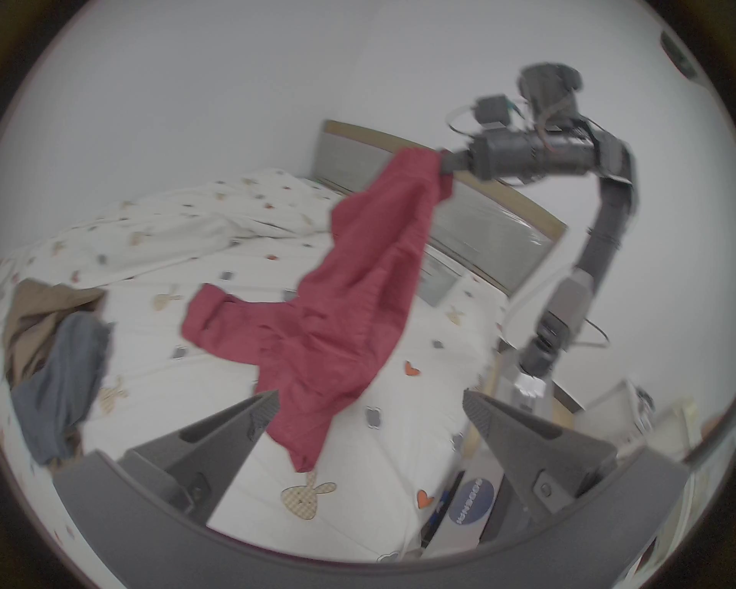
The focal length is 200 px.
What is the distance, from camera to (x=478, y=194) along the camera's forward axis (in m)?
0.744

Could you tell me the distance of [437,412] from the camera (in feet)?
1.227

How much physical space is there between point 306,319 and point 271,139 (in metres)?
1.128

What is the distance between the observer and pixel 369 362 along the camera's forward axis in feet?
1.120

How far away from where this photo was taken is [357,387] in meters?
0.329

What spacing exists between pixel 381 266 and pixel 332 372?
0.196m

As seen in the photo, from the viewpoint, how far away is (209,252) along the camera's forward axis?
501mm

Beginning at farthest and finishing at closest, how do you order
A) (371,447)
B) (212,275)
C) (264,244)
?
1. (264,244)
2. (212,275)
3. (371,447)

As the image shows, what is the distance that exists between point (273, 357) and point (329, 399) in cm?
12.2

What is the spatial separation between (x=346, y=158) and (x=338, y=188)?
0.201 metres

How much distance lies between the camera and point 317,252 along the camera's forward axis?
65.0 centimetres

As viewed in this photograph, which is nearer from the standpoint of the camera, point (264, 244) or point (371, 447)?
point (371, 447)

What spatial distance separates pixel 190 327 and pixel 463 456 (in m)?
0.593

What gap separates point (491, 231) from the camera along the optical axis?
2.545 feet

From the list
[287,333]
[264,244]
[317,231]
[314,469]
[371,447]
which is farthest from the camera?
[317,231]

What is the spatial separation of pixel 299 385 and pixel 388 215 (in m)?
0.292

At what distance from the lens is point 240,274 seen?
48.7 cm

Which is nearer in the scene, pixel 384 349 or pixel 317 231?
pixel 384 349

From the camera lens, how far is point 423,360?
464mm

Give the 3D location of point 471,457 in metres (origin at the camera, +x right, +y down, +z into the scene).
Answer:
(0.187, 0.291, 0.270)

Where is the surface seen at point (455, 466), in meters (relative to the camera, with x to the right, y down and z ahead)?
(0.172, 0.335, 0.294)

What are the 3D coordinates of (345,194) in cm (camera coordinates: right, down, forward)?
(-14.2, -64.1, 117.7)

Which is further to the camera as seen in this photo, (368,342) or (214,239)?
(214,239)
